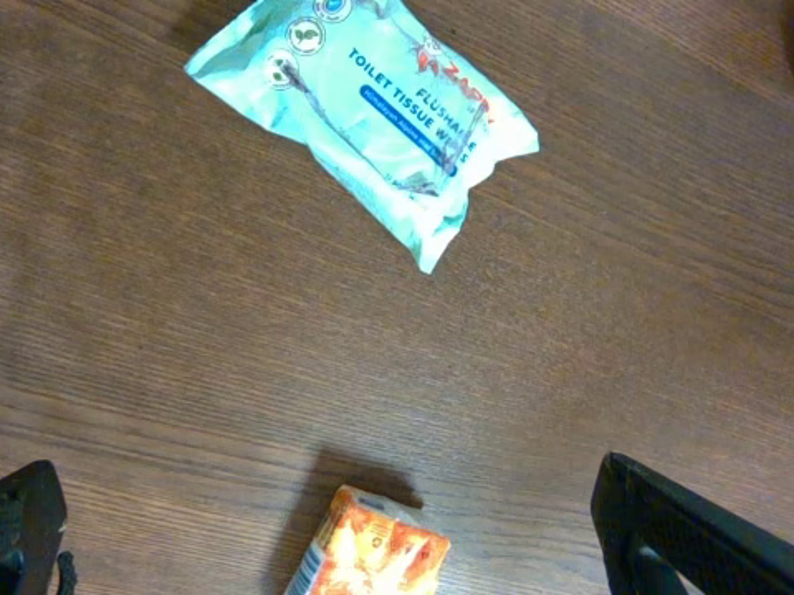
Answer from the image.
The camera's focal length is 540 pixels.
Which way — left or right — should the gripper slide to line up with the small orange packet at (376, 554)?
right

The pale green tissue pack at (333, 68) is the goal: which vertical direction on screen gets the small orange packet at (376, 554) there?
up

Picture the gripper moving 17 cm forward the way it points: would its fingertips end up short of the small orange packet at (376, 554)?
no

